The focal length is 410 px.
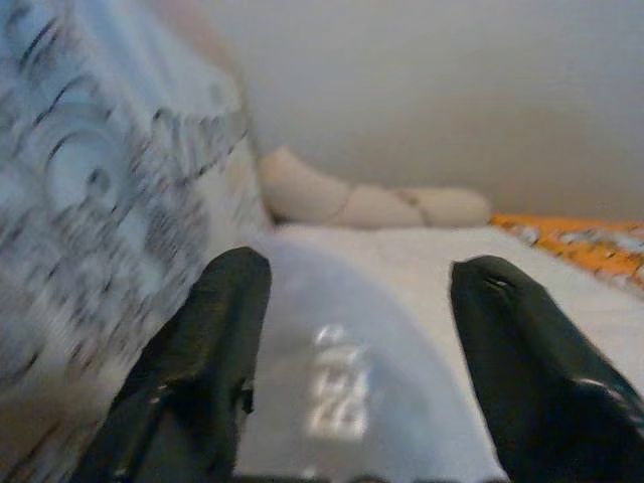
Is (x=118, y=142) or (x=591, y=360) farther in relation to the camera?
(x=118, y=142)

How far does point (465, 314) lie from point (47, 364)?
0.116m

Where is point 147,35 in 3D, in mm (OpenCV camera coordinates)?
(-128, -151, 296)

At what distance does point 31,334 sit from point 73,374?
0.94 inches

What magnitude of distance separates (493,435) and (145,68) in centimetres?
29.2

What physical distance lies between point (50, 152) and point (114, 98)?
75 millimetres

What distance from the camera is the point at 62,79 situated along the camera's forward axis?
16.2 centimetres

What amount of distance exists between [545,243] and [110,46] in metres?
1.102

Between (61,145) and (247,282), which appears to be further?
(61,145)

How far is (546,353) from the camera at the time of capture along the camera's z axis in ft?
0.211

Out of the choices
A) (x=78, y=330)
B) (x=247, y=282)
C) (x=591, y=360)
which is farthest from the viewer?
(x=78, y=330)

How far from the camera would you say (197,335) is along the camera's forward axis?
0.066 meters

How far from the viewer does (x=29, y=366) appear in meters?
0.111

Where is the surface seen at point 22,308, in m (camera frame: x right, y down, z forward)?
(-0.083, 0.017, 0.113)

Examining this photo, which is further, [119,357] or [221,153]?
[221,153]

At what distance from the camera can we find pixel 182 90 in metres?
0.374

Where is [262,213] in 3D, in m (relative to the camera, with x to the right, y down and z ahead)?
(-0.135, -0.065, 0.888)

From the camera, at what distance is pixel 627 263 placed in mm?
971

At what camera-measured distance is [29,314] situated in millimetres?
115

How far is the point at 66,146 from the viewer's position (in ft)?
0.517

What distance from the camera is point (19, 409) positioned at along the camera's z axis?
0.105m

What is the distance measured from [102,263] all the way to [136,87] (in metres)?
0.132

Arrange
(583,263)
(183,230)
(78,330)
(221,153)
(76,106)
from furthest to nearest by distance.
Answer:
(583,263) → (221,153) → (183,230) → (76,106) → (78,330)
